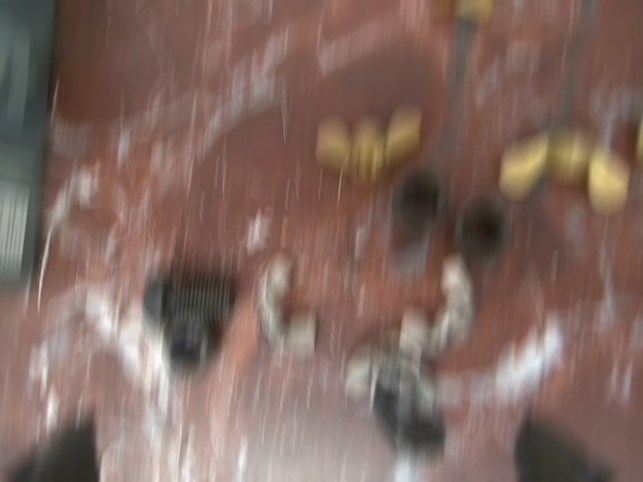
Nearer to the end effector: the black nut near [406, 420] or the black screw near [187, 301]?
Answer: black nut
